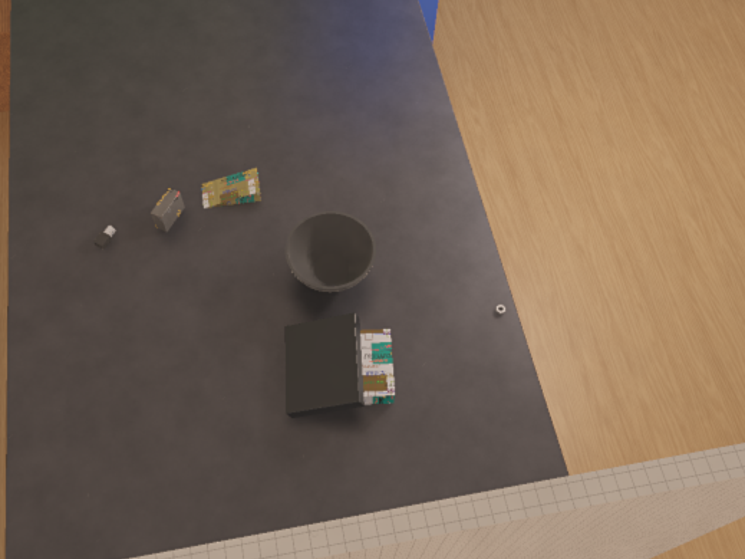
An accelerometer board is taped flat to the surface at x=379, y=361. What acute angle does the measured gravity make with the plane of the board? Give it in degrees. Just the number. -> 90
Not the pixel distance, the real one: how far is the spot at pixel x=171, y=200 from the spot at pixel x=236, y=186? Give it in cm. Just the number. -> 11.2
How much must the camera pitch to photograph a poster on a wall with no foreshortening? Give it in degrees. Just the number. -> 60
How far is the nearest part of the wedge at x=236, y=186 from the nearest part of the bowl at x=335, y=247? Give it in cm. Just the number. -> 11.6
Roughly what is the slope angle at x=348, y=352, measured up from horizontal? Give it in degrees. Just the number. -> 19
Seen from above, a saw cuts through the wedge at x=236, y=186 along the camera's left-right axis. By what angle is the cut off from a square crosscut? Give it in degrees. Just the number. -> 77
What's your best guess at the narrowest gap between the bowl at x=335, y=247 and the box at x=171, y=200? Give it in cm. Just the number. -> 20.5
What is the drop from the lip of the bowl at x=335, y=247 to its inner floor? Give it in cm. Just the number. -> 5.8
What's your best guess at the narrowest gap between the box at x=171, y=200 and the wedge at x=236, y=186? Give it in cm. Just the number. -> 3.1
